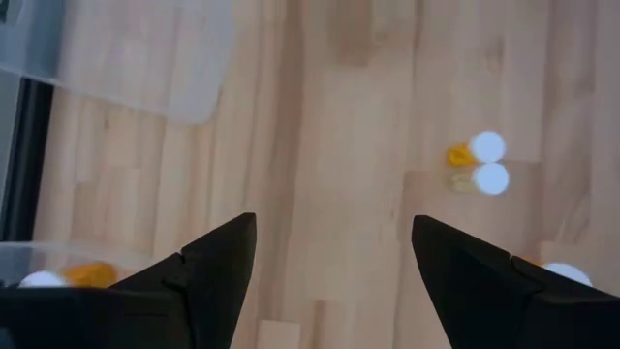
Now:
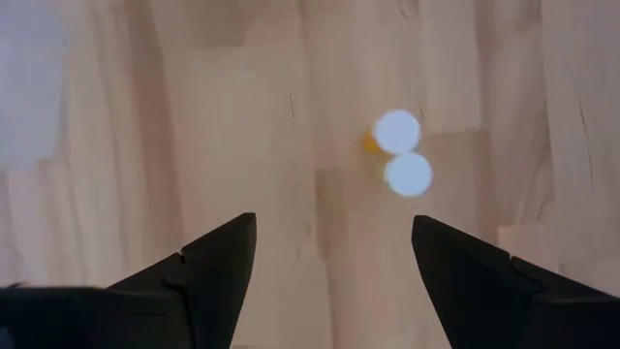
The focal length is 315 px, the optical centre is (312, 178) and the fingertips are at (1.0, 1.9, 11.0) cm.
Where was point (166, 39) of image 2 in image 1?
[309, 53]
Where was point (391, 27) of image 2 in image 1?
[480, 75]
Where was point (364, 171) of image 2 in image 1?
[444, 176]
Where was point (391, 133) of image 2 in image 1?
[483, 146]
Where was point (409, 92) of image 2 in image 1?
[488, 123]
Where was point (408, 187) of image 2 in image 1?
[489, 187]
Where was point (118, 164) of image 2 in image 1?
[253, 140]
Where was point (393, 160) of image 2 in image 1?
[481, 166]
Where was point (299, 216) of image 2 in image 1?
[387, 204]
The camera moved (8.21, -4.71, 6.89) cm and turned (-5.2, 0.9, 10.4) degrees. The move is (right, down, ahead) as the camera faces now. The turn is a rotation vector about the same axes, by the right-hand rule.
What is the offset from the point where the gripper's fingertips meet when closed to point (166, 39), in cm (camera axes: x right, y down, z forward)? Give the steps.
In image 1: (309, 53)
Lens distortion: small
Without the rotation = (309, 53) rotated by (5.2, -0.9, -10.4) degrees = (278, 22)
Parallax in x = 278 - 166 = 112 px
Pixels from centre = 278 - 312 = -34 px
Depth = (focal length * move right - pixels from centre * move ahead) / parallax = (315 * 8.21 - (-34) * 6.89) / 112 = (2586.15 - (-234.26)) / 112 = 2820.41 / 112 = 25.2 cm
Right of the camera ≈ -11.9 cm
Down from the camera ≈ -11.3 cm
Offset = (right, down, depth) - fingertips = (-11.9, -11.3, 25.2) - (1.0, 1.9, 11.0) = (-12.9, -13.2, 14.2) cm
Would the fingertips close on that exact spot? no
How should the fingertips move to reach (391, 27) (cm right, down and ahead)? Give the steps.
In image 1: (480, 75)
Lens distortion: small
Without the rotation = (480, 75) rotated by (5.2, -0.9, -10.4) degrees = (456, 14)
Parallax in x = 456 - 391 = 65 px
Pixels from centre = 456 - 312 = 144 px
Depth = (focal length * move right - pixels from centre * move ahead) / parallax = (315 * 8.21 - 144 * 6.89) / 65 = (2586.15 - 992.16) / 65 = 1593.99 / 65 = 24.5 cm
Right of the camera ≈ 6.3 cm
Down from the camera ≈ -11.9 cm
Offset = (right, down, depth) - fingertips = (6.3, -11.9, 24.5) - (1.0, 1.9, 11.0) = (5.3, -13.8, 13.5) cm
Would the fingertips close on that exact spot? no
